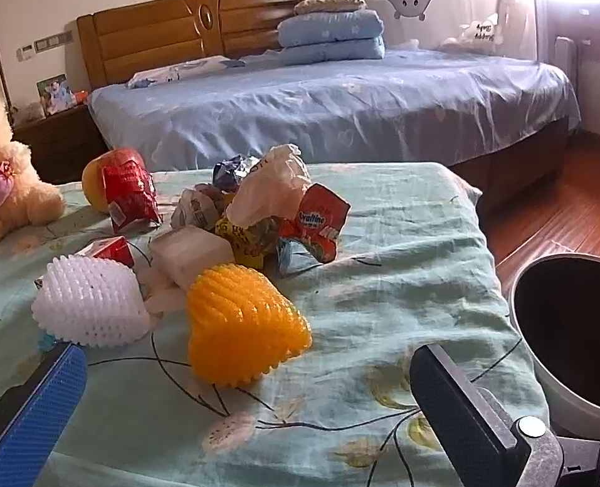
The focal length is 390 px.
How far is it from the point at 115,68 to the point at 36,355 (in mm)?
2421

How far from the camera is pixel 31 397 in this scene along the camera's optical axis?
0.070 metres

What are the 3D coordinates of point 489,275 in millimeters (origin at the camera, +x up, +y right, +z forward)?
(-26, 155, 286)

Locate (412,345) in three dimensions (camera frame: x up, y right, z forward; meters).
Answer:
(-0.064, 0.073, 0.232)

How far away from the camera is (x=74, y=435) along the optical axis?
185mm

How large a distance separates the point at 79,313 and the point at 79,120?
2135mm

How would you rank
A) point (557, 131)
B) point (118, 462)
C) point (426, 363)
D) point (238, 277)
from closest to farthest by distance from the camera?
point (426, 363), point (118, 462), point (238, 277), point (557, 131)

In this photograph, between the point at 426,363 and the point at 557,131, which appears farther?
the point at 557,131

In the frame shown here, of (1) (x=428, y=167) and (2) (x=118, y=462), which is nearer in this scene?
(2) (x=118, y=462)

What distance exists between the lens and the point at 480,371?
202 mm

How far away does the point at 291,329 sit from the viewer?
8.33 inches

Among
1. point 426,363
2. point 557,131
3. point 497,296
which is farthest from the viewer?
point 557,131

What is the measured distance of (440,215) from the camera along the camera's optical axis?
0.372 meters

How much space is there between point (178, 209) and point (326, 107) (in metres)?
0.475

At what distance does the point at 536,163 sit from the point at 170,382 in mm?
1568

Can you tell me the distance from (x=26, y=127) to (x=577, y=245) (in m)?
2.694

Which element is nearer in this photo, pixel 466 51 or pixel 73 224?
pixel 73 224

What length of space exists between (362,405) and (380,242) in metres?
0.175

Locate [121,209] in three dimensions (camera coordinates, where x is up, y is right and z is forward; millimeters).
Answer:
(39, -204, 410)

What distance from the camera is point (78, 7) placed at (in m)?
1.866

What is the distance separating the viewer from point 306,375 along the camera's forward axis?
0.225 m

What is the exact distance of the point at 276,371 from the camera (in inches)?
9.03

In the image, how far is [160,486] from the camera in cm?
15.5
